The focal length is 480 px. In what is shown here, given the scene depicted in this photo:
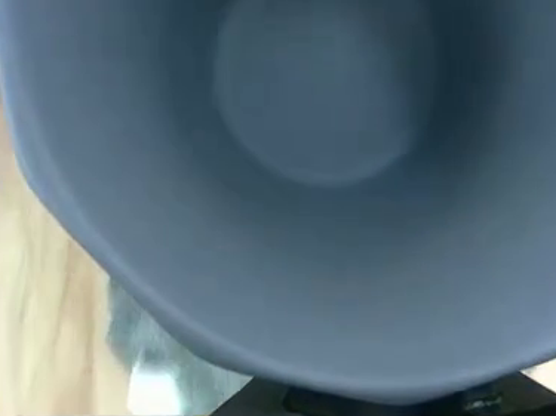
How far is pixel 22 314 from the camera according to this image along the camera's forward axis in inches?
8.83

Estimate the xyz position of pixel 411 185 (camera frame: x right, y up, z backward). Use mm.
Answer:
(35, 6, -125)

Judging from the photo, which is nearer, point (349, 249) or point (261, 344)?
point (261, 344)

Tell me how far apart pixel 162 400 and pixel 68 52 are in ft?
0.553

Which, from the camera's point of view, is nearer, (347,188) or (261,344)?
(261,344)

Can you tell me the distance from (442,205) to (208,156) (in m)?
0.056

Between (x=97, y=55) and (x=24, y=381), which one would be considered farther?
(x=24, y=381)

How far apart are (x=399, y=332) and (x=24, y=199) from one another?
0.681ft

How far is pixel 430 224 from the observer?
0.102 meters

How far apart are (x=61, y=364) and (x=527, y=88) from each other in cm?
21.8

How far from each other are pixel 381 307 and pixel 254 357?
0.082 ft

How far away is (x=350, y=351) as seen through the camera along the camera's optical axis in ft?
0.219

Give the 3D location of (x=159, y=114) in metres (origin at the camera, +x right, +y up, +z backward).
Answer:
(-0.025, 0.020, -0.105)

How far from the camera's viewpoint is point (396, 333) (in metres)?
0.070

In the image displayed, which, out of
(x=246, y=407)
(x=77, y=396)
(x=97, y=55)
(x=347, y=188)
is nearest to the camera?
(x=246, y=407)

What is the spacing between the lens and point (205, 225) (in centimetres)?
8.9

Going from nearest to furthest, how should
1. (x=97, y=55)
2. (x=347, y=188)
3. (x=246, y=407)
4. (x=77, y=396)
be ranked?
1. (x=246, y=407)
2. (x=97, y=55)
3. (x=347, y=188)
4. (x=77, y=396)

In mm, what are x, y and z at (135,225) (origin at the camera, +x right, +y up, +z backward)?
(-21, -3, -72)

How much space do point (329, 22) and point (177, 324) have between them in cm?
10.8

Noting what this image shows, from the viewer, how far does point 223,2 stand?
13.6 centimetres

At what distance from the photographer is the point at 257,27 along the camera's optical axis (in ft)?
0.462

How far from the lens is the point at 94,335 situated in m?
0.224

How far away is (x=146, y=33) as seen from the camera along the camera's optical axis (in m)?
0.108
